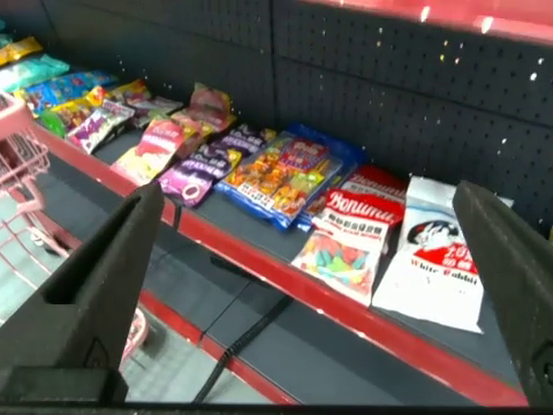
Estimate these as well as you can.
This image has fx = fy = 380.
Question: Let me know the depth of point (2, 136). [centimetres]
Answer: 51.7

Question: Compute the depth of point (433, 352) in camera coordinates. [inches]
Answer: 19.5

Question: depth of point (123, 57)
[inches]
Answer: 41.0

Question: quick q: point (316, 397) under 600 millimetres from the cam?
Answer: no

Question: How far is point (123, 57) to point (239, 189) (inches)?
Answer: 25.2

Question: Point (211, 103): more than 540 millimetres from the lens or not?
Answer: yes

